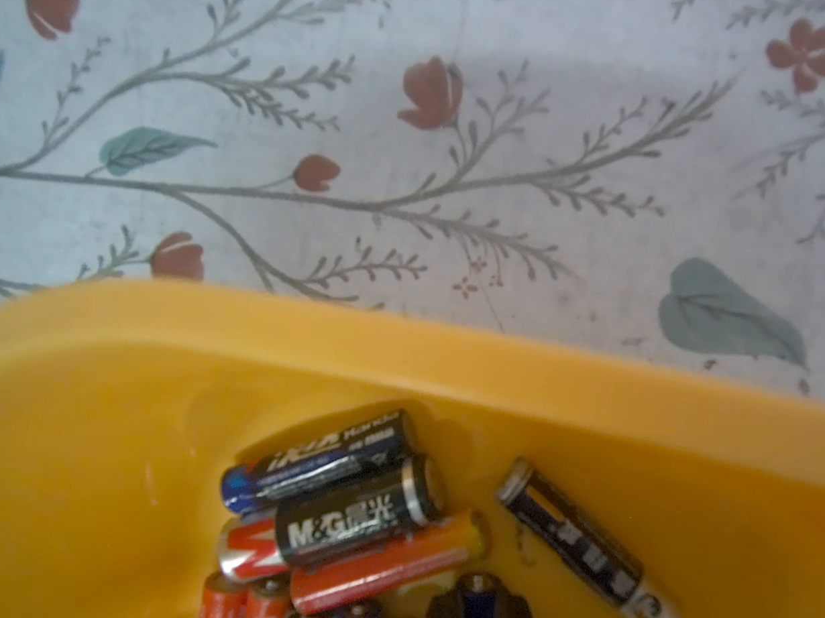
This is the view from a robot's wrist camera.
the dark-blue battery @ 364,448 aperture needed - 0.010 meters
